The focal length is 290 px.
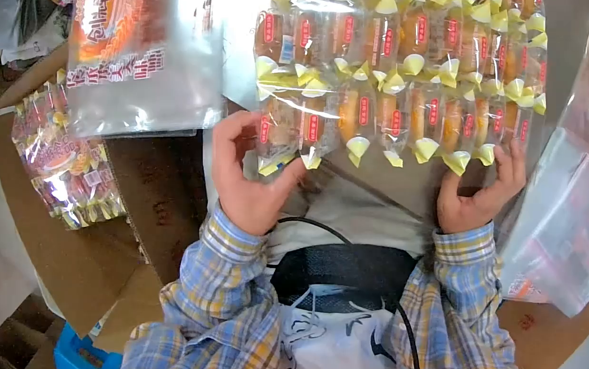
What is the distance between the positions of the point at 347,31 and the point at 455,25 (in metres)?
0.11

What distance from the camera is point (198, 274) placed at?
33.6cm

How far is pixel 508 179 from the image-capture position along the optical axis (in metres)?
0.26

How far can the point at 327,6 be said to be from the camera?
22.9cm

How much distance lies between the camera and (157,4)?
11.09 inches

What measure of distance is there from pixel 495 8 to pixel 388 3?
12.9cm

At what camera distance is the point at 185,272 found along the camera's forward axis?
351 mm

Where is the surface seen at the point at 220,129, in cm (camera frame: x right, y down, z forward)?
(-7.5, -5.3, 28.4)

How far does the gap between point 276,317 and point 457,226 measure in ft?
0.80

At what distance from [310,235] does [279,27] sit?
29.9 cm

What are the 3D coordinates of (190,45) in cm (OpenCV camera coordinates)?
(-12.9, -15.8, 30.4)

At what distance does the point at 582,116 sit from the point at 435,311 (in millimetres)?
413

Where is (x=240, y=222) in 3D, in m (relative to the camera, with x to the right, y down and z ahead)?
(-0.058, 0.040, 0.307)

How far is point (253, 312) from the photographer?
329mm

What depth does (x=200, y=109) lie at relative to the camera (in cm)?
32.6

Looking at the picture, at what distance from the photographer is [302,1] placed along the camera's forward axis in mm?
230

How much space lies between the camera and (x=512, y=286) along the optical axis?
0.38 m
